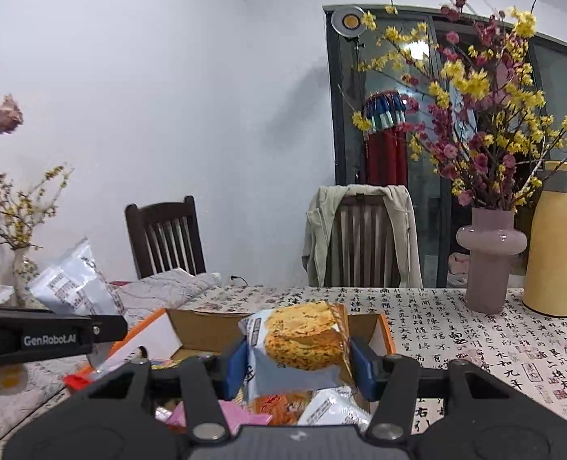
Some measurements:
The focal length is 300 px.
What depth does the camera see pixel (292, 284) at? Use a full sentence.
Measured from the camera, pixel (292, 284) is 199.6 cm away.
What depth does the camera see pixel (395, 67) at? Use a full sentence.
Measured from the camera, pixel (395, 67) is 53.0 cm away.
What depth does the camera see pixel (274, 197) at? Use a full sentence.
Measured from the camera, pixel (274, 197) is 194.0 cm away.
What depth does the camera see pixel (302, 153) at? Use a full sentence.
Measured from the camera, pixel (302, 153) is 193.1 cm away.
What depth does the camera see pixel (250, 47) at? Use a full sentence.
Measured from the camera, pixel (250, 47) is 181.8 cm away.
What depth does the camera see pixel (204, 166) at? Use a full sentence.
Measured from the camera, pixel (204, 166) is 146.2 cm away.
